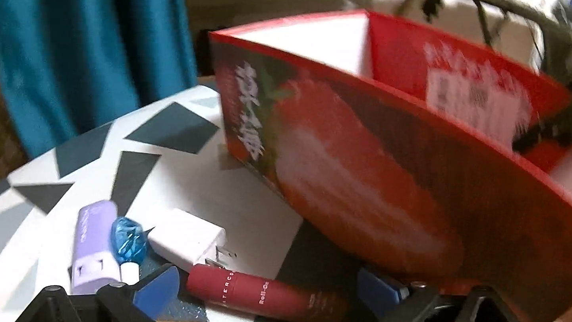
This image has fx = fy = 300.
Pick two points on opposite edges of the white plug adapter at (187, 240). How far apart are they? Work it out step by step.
Actual span ≈ 5.1 cm
Opposite edges: (156, 225), (218, 256)
Apparent span = √((218 − 156)² + (256 − 225)²) = 69 px
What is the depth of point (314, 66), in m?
0.144
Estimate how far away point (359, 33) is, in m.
0.313
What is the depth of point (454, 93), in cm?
26.8
